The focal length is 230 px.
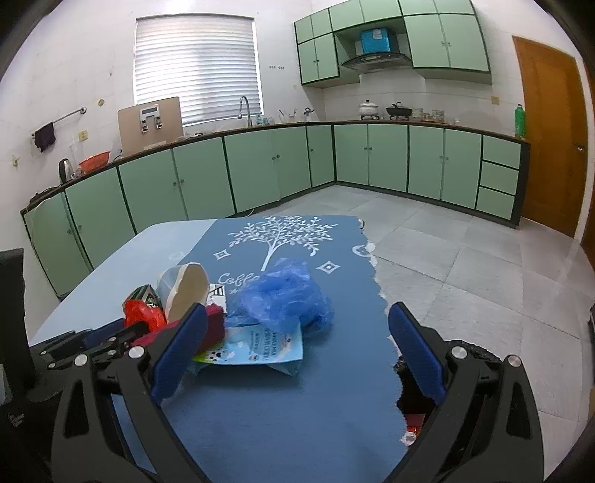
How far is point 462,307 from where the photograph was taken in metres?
0.779

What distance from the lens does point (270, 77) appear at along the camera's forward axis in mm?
2140

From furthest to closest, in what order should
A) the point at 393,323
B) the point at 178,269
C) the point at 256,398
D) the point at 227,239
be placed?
the point at 227,239, the point at 178,269, the point at 256,398, the point at 393,323

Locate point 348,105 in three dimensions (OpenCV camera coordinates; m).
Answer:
(0.638, -1.802, 2.533)

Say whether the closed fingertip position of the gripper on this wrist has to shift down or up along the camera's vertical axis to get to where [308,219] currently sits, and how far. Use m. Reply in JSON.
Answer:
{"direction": "up", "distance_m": 0.088}

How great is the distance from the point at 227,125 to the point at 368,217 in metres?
1.561

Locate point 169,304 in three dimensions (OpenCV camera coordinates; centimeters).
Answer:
(-13.0, 6.1, 19.6)

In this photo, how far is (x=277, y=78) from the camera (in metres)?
2.206

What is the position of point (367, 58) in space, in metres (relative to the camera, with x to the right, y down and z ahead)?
(0.693, -1.897, 1.689)

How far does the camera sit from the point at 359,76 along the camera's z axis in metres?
2.208

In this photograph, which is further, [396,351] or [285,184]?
[285,184]

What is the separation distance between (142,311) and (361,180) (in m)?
2.474

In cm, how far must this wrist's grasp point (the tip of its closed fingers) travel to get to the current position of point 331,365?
9.8

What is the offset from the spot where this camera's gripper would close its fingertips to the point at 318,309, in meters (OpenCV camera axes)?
(0.016, 0.023, 0.072)

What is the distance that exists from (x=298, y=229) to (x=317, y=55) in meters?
2.777

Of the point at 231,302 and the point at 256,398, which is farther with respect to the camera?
the point at 231,302

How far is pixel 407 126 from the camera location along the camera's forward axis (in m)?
1.724

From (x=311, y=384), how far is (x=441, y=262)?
1207 millimetres

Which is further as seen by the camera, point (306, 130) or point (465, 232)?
point (306, 130)

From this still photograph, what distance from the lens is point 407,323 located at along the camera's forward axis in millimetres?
89

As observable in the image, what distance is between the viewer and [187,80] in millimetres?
1575

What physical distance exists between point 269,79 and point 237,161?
4.304ft

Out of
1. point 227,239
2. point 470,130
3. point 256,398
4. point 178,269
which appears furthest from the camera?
point 470,130

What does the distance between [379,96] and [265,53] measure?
1448mm

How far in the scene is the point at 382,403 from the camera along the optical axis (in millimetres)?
145

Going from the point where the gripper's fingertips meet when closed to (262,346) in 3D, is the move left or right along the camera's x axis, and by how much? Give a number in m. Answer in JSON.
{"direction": "left", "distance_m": 0.033}

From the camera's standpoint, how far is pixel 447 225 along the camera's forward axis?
1456mm
